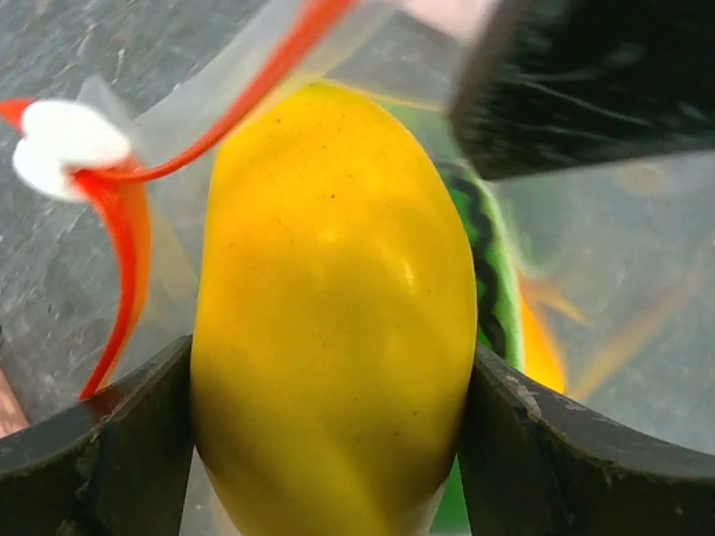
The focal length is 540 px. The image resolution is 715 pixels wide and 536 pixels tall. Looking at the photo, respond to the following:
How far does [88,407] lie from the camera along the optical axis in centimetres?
9.2

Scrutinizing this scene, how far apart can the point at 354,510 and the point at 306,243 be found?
0.176 feet

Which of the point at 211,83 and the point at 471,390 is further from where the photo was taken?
the point at 211,83

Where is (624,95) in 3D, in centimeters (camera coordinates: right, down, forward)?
(2.9, -1.9, 6.1)

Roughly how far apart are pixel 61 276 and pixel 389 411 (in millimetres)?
306

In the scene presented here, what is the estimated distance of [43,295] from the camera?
329 mm

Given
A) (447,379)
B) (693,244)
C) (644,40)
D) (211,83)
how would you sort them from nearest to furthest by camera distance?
(644,40), (447,379), (693,244), (211,83)

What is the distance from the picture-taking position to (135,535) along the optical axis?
90 millimetres

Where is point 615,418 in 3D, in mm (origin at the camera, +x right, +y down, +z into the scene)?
(141, 82, 298)

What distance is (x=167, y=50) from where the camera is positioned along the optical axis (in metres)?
0.41

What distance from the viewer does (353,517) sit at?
105 millimetres

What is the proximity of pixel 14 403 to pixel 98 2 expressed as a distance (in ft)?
1.06

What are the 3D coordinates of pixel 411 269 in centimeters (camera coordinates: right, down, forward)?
(1.0, 0.0, 9.8)

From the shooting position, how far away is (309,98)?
0.11 m

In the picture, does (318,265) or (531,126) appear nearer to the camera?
(531,126)

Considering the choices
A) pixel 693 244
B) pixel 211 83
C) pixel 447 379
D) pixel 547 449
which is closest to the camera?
pixel 547 449

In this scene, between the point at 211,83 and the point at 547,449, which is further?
the point at 211,83

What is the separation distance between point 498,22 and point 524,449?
64 millimetres

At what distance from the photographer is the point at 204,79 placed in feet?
1.29

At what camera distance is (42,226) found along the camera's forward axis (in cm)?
34.8

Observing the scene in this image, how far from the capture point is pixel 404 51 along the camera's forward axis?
0.40m

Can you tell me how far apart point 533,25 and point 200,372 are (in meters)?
0.09
